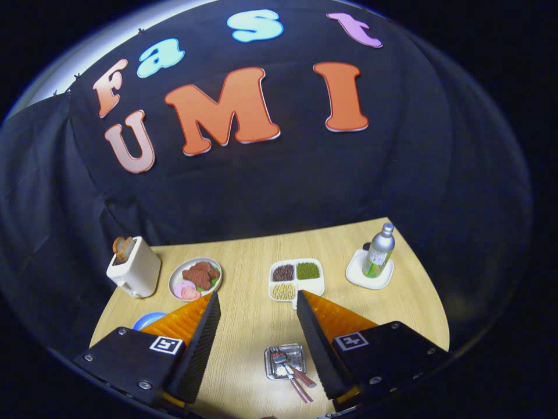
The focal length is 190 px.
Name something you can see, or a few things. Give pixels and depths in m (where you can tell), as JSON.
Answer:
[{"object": "fork", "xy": [281, 355], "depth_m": 0.264}, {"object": "table", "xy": [251, 326], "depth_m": 0.383}, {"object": "white dish", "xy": [358, 272], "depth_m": 0.485}, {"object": "bottle", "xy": [380, 250], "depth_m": 0.384}, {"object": "divided tray", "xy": [295, 279], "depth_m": 0.499}, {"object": "blue disc", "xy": [149, 320]}]

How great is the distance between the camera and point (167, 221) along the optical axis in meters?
0.795

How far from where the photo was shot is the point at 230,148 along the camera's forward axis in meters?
0.568

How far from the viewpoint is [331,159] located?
1.915ft

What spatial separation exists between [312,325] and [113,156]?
0.961 meters

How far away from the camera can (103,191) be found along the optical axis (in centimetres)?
69.8

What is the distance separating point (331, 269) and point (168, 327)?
0.513 m

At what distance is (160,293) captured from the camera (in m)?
0.498

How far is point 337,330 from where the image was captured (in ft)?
0.260

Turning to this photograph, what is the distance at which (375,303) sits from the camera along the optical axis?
0.382 metres

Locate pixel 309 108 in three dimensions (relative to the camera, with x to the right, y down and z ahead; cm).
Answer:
(9.9, -33.9, 48.4)

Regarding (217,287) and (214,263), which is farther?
(214,263)

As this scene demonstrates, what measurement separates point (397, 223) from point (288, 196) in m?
0.524

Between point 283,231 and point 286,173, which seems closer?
point 286,173

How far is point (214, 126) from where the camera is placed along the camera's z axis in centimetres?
52.0

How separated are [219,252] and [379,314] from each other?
0.590m

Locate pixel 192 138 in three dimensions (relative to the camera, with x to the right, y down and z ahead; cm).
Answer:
(-27.9, -27.6, 54.3)

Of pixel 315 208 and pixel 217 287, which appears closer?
pixel 217 287
